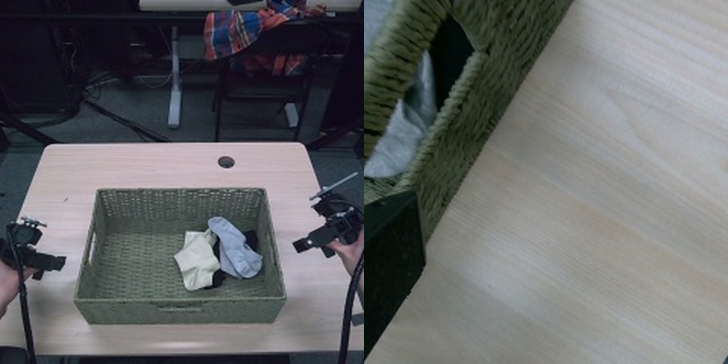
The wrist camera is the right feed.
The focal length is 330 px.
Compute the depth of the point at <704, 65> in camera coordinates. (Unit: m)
Maybe 0.203 meters.
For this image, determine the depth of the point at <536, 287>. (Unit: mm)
Close to 211 millimeters.
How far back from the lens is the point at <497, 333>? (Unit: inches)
Estimated at 8.4 inches.
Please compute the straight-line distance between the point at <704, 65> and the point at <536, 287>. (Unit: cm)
About 17.6 centimeters, straight-line.
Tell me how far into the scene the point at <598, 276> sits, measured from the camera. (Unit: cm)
Somewhere near 20.6 centimeters.
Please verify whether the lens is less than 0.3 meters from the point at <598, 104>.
yep
